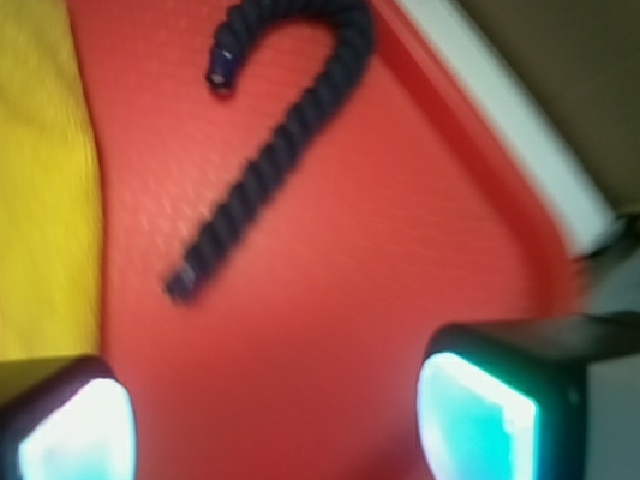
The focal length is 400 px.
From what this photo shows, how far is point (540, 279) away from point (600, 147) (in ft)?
0.273

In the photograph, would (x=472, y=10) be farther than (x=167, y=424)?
Yes

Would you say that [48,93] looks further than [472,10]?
No

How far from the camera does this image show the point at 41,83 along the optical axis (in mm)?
142

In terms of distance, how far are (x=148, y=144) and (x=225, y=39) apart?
5.7cm

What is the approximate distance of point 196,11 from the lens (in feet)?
0.578

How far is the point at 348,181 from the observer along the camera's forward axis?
7.20 inches

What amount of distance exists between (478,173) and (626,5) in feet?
0.311

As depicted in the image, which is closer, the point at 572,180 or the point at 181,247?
the point at 181,247

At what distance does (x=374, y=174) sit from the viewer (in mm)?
186

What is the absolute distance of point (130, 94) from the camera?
0.166 metres

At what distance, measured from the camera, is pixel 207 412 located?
16.0 cm

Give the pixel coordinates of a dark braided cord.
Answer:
[300,123]

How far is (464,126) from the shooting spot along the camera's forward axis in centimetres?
18.3

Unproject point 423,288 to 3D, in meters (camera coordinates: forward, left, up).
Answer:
(0.185, -0.047, -0.022)

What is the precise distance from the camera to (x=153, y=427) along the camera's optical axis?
155 mm

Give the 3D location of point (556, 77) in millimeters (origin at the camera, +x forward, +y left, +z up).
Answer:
(207, -123, 84)

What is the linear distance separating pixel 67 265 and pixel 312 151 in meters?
0.114
